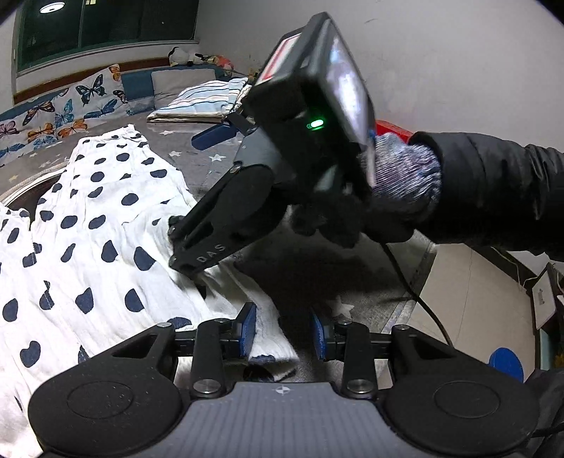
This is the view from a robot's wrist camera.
**Question:** camera to the surface at x=273, y=348 longer than camera to the surface at x=308, y=277? (yes/no)
**Answer:** no

**Question:** Find which of the surface at x=233, y=298 and the surface at x=289, y=162 lies farther from the camera.
**Answer:** the surface at x=233, y=298

**Question:** distance camera the surface at x=188, y=316
**Answer:** 144 mm

